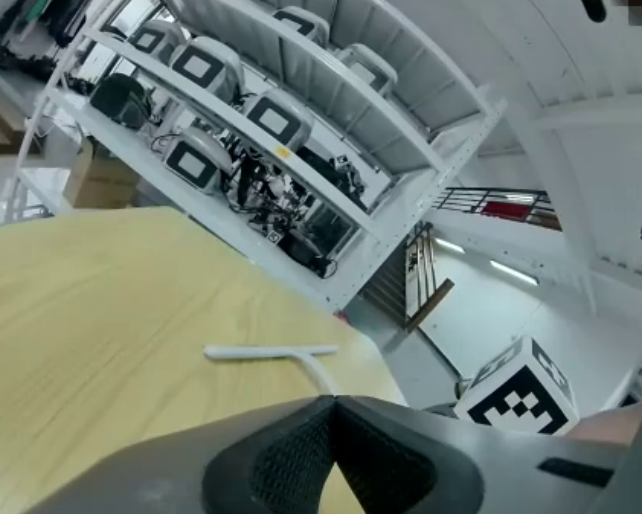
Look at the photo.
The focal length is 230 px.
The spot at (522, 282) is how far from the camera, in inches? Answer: 143.4 in.
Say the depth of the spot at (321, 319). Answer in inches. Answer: 19.0 in.
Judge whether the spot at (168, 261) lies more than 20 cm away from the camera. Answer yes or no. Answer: Yes.
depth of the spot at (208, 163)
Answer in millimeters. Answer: 1052 mm.
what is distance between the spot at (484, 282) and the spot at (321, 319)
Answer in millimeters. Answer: 5331 mm.
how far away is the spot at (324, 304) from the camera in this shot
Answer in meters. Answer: 1.079 m.
